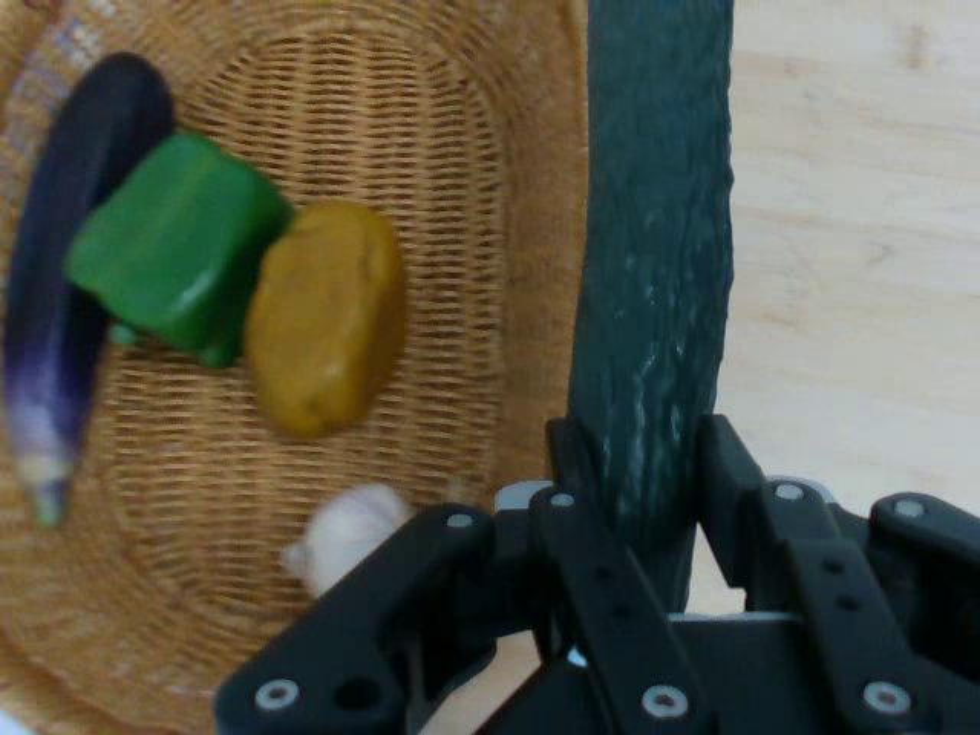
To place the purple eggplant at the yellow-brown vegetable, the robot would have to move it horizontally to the right in the image.
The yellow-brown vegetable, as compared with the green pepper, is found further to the right in the image.
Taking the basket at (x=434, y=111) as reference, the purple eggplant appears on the left side in the photo.
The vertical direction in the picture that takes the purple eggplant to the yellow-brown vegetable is down.
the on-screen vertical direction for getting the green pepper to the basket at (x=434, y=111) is up
